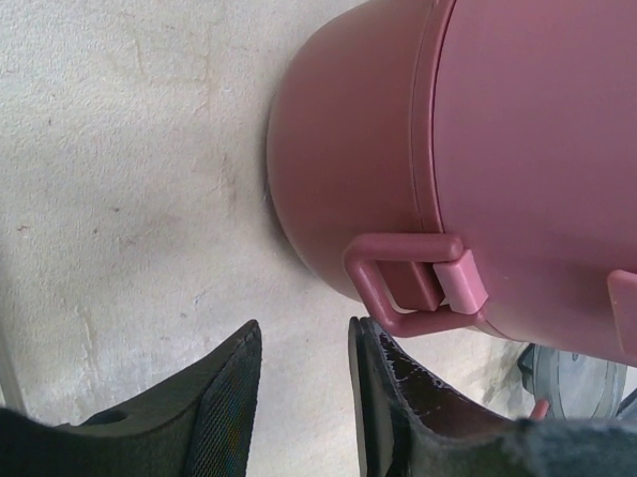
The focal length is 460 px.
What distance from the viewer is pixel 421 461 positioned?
60mm

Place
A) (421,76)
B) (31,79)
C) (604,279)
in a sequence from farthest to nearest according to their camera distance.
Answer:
(31,79) → (421,76) → (604,279)

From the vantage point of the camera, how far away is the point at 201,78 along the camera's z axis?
0.189 meters

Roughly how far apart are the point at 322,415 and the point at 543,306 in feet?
0.516

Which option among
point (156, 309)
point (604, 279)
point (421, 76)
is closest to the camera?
point (604, 279)

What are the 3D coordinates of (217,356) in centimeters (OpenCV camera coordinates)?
(-2.3, 2.7, 10.6)

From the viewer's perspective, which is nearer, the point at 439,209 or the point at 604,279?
the point at 604,279

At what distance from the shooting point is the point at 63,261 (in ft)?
0.528

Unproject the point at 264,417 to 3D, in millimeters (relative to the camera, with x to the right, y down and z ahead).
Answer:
(-25, 85, 217)

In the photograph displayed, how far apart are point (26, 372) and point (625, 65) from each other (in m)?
0.188

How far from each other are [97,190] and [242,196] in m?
0.058

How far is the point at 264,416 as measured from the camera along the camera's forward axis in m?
0.217

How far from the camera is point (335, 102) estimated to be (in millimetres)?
154

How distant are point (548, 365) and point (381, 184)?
28.0 cm

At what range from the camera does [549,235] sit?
0.102m

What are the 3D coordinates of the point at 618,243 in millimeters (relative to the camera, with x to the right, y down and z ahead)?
(62, 1, 92)

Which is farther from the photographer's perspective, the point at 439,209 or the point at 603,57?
the point at 439,209

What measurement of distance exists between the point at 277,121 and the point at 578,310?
0.126 meters

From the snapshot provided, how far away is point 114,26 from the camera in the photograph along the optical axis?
0.550 feet

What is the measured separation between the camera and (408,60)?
0.126 m

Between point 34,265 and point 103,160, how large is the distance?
0.042 m

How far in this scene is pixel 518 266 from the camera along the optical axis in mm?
111
